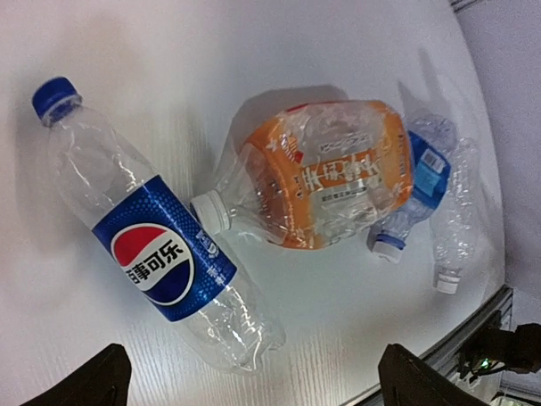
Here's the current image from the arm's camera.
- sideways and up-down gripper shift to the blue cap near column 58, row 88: 12.4 cm to the left and 9.1 cm up
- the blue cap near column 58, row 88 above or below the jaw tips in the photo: above
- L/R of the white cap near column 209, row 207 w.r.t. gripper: left
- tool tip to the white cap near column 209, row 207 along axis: 12.8 cm
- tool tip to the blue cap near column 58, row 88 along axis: 10.9 cm
